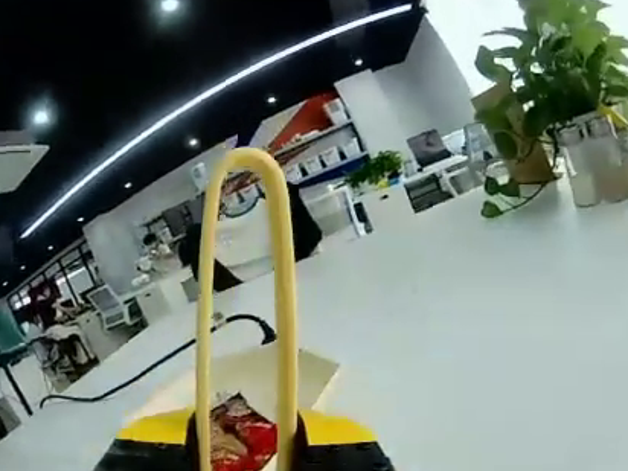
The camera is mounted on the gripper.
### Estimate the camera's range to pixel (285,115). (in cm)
Pixel (285,115) is at a depth of 502.8 cm.

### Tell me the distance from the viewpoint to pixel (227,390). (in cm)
The depth of pixel (227,390) is 29.8 cm.

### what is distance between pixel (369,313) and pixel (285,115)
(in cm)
From pixel (369,313) to pixel (285,115) it is 510.3 cm.

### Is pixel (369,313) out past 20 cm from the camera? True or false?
True.

